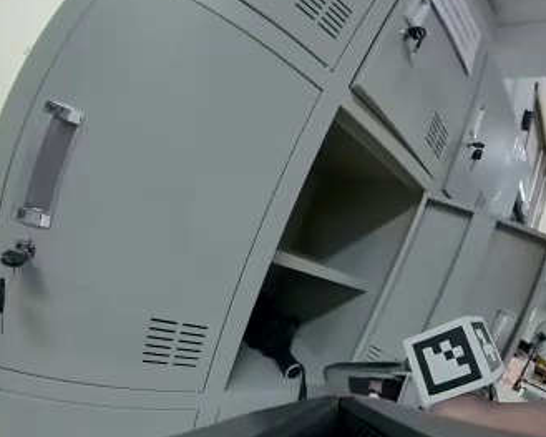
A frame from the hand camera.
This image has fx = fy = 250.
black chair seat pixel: not found
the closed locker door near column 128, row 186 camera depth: 238 mm
